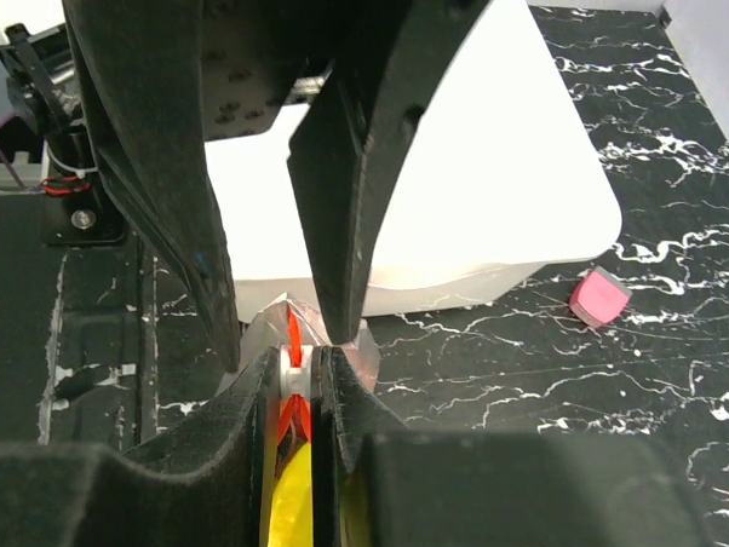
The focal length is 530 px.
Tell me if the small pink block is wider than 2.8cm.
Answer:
yep
